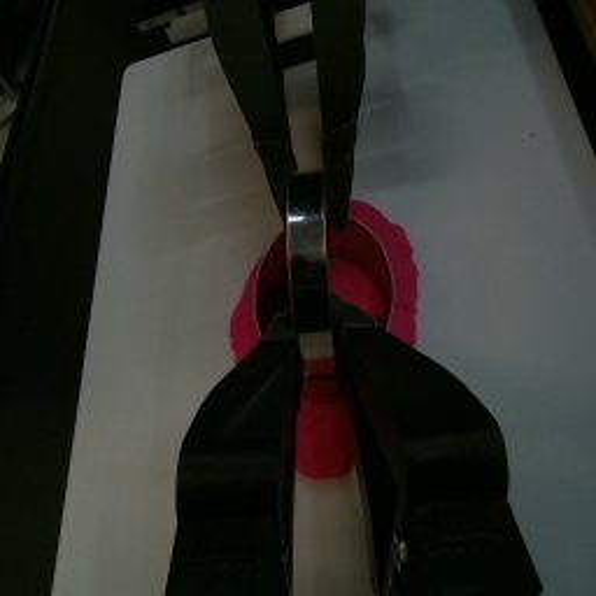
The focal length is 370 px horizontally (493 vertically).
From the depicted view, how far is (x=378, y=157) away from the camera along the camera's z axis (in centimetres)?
22.5

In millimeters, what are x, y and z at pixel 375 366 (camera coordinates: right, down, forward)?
(22, 14, 101)

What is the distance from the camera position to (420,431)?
2.93 inches

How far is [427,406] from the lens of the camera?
0.268ft

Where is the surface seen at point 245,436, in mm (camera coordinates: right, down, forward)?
(-11, 21, 76)

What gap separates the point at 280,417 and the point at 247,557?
2.4 centimetres

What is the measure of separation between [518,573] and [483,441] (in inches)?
0.68

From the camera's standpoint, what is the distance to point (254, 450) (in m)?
0.07

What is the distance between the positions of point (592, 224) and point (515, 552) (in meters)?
0.18

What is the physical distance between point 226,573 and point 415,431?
0.04 metres

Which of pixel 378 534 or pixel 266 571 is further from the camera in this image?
pixel 378 534

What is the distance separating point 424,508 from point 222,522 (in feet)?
0.13

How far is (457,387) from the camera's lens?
87 millimetres

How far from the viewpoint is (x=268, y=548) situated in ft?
0.22

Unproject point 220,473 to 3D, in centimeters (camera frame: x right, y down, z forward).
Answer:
(-1.5, 2.5, 7.0)

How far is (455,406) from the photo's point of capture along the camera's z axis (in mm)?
80

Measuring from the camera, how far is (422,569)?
68mm

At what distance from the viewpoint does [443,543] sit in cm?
6.6

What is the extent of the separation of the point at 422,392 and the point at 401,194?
5.78 inches
